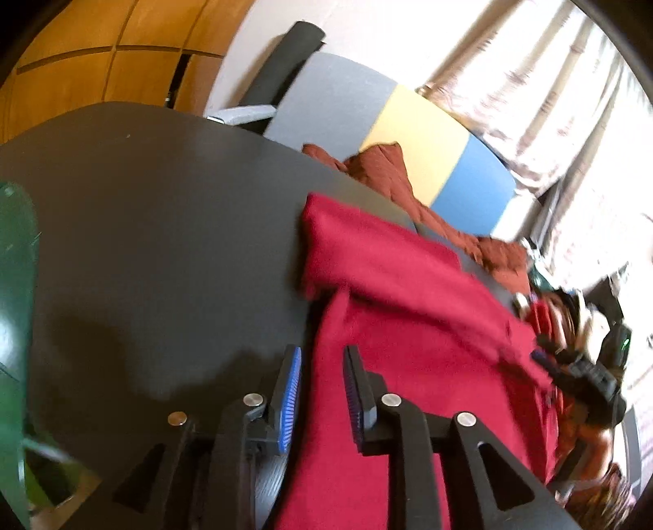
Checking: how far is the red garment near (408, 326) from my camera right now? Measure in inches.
~8.4 in.
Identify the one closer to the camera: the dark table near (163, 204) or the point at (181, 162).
The dark table near (163, 204).
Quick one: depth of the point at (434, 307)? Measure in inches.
~8.6 in.
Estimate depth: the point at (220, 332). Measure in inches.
~6.1 in.
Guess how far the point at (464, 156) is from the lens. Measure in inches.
~33.7 in.
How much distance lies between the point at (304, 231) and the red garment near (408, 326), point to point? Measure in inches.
~5.9 in.
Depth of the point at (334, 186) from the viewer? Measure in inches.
~16.1 in.
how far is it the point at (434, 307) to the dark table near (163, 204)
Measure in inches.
~11.0 in.
